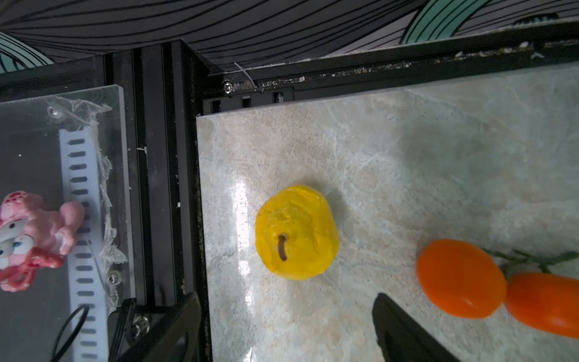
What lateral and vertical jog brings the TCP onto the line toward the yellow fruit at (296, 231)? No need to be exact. 1 cm to the right, 2 cm up.
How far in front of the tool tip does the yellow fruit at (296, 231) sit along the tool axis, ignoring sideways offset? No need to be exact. 2 cm.
